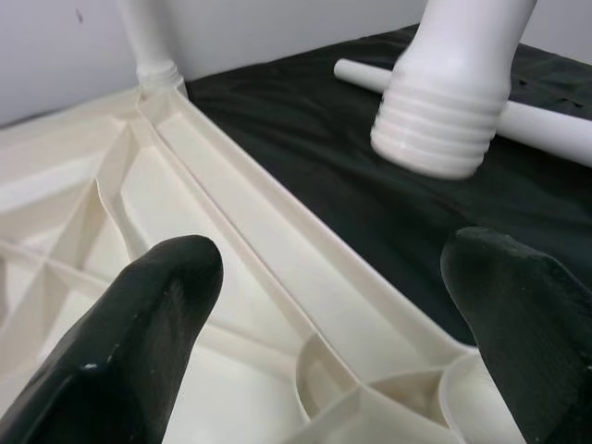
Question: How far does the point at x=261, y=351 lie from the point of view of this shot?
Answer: The z-distance from the camera to the point at x=261, y=351 is 21.3 cm.

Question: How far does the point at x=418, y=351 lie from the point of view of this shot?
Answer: The z-distance from the camera to the point at x=418, y=351 is 19.7 cm.

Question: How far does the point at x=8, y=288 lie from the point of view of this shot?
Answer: The z-distance from the camera to the point at x=8, y=288 is 26.6 cm.

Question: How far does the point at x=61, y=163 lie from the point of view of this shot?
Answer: The z-distance from the camera to the point at x=61, y=163 is 37.6 cm.

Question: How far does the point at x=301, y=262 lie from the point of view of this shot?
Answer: The z-distance from the camera to the point at x=301, y=262 is 26.2 cm.

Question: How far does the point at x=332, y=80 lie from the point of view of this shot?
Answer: The z-distance from the camera to the point at x=332, y=80 is 50.8 cm.

